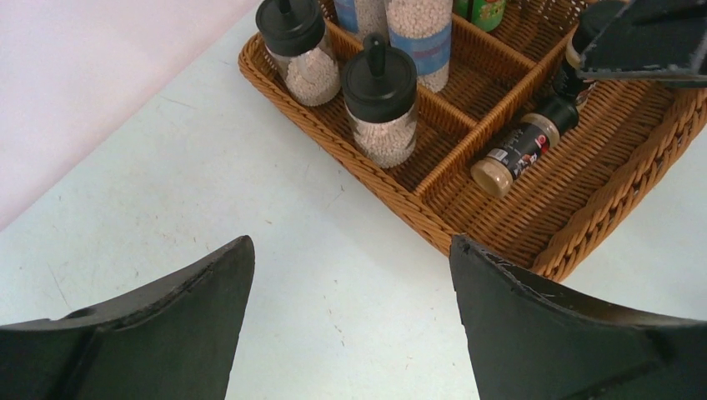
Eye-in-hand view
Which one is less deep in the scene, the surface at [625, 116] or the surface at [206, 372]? Out of the surface at [625, 116] and the surface at [206, 372], closest to the camera is the surface at [206, 372].
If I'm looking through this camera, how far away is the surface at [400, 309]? The camera's distance to the surface at [400, 309] comes out to 33 cm.
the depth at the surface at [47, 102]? In camera coordinates, the surface at [47, 102] has a depth of 41 cm.
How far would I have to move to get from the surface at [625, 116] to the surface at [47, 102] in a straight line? Measured point to point, the surface at [625, 116] and the surface at [47, 102] are 63 cm apart.
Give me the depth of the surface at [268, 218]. By my estimate, the surface at [268, 218] is 39 cm from the camera.
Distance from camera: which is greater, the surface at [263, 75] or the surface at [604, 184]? Given the surface at [263, 75] and the surface at [604, 184], the farther one from the lens is the surface at [263, 75].
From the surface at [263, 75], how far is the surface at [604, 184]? A straight line from the surface at [263, 75] to the surface at [604, 184] would be 36 cm long.
